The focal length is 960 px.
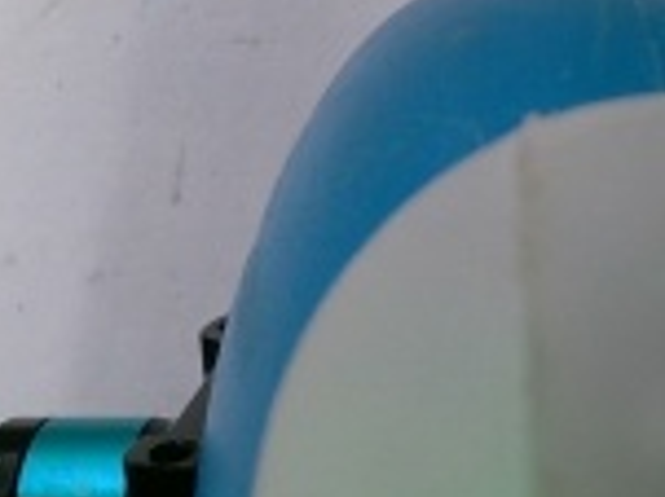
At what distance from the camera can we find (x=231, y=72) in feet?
0.825

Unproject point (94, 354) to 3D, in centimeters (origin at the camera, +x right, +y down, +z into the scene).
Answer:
(-5.5, 2.5, 23.5)

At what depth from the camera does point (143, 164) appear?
0.247 metres

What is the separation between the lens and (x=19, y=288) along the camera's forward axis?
0.796ft

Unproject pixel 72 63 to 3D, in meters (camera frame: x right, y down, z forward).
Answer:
(-0.064, -0.046, 0.259)

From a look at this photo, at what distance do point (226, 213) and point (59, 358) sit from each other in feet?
0.171

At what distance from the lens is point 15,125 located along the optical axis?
0.840 feet

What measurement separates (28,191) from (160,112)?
0.123ft

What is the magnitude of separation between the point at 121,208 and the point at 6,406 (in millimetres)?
54

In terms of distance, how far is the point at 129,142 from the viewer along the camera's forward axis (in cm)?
25.0

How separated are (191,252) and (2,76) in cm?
6.9

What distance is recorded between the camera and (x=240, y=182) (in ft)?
0.794

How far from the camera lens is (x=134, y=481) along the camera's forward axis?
90 millimetres

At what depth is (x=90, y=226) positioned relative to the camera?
245 mm

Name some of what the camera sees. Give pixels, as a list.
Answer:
- bottle (469,103)
